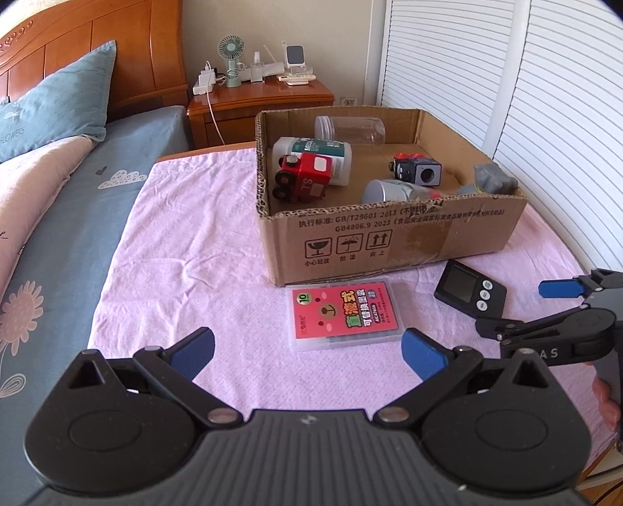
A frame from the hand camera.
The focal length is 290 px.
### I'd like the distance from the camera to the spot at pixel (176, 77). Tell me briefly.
80.5 cm.

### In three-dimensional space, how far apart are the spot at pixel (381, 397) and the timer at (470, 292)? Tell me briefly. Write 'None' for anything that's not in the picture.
Around 12.5 cm, point to point.

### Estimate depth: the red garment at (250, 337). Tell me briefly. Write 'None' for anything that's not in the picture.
None

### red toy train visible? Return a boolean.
True

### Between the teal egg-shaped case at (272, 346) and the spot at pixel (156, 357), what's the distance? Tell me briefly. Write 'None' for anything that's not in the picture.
None

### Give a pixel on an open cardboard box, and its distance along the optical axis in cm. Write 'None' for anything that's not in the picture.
(389, 237), 22.0 cm

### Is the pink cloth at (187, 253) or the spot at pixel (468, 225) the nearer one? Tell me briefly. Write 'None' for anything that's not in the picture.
It's the spot at pixel (468, 225).

